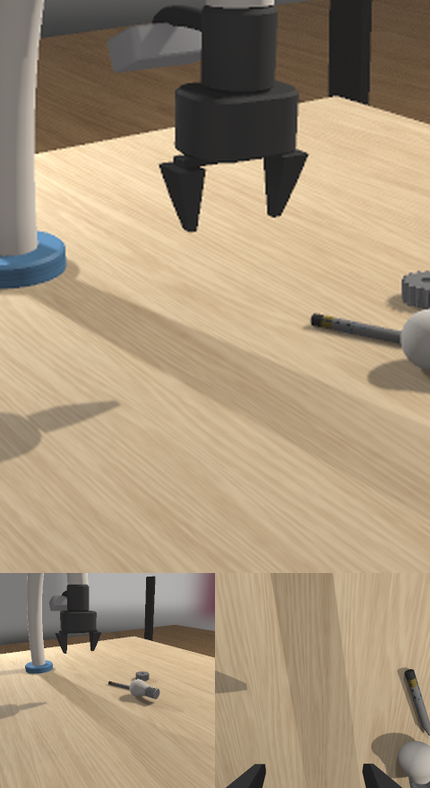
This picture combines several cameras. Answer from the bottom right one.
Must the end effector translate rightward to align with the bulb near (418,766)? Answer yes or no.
Yes

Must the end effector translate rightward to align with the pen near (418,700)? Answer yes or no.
Yes

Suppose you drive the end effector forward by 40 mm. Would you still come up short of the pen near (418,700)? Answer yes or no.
Yes

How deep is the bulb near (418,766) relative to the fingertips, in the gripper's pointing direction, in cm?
6.7 cm

